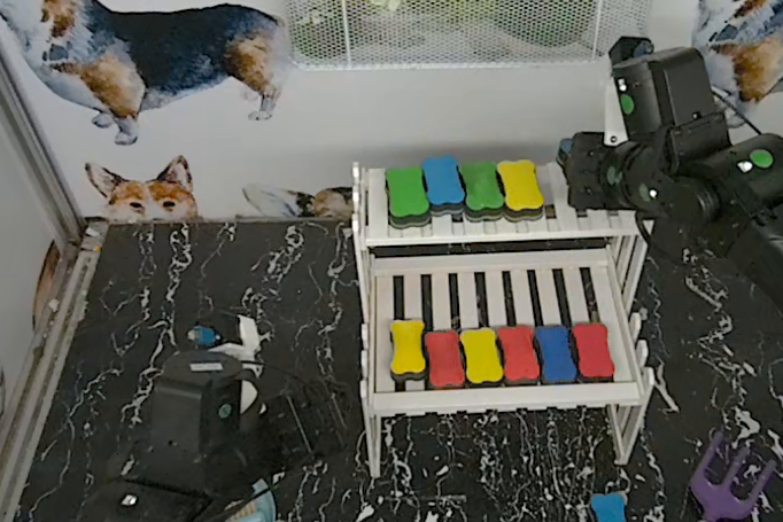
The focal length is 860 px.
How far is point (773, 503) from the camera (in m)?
0.960
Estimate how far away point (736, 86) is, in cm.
113.0
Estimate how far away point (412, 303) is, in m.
0.977
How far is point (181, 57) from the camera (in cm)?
106.9
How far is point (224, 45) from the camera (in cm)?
106.1
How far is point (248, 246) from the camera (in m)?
1.223
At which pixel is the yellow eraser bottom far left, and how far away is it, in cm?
(406, 335), 93.1 cm
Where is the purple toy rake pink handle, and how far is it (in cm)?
(734, 495), 95.9 cm
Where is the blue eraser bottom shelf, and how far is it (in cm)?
(557, 364), 89.6 cm
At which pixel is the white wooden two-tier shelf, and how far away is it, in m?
(473, 300), 0.979 m
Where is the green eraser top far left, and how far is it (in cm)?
(405, 196), 86.9 cm
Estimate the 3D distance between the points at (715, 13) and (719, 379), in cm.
44.9
